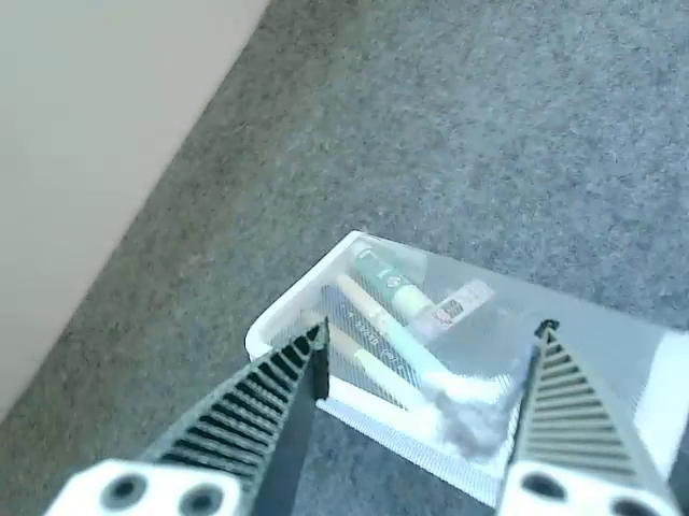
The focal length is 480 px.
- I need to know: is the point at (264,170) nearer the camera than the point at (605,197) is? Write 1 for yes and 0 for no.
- 0
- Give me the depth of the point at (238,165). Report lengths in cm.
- 46.0 cm
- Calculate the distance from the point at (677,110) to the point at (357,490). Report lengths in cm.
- 31.3 cm
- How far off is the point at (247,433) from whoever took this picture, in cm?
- 9.1 cm
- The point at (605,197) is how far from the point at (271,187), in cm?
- 26.1 cm
